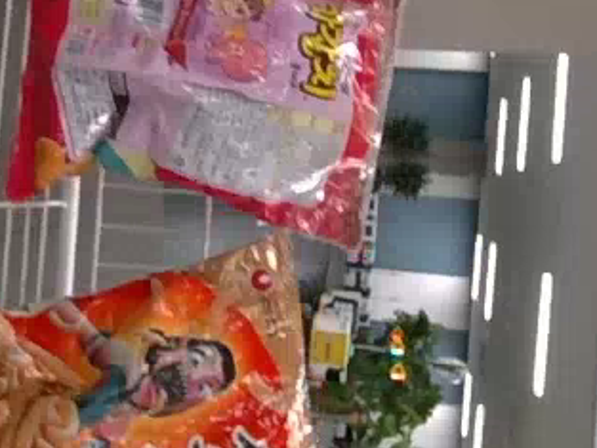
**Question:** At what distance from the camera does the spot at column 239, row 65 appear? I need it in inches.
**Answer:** Somewhere near 16.2 inches.

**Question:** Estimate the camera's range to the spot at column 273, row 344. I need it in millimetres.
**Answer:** 453 millimetres or so.

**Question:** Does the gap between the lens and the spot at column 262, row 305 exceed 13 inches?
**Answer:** yes

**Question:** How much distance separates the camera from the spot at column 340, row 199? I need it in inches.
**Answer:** That's 18.2 inches.

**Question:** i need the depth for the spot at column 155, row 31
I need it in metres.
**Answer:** It's about 0.406 metres away.

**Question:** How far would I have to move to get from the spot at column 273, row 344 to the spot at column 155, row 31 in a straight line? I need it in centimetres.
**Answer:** roughly 19.5 centimetres

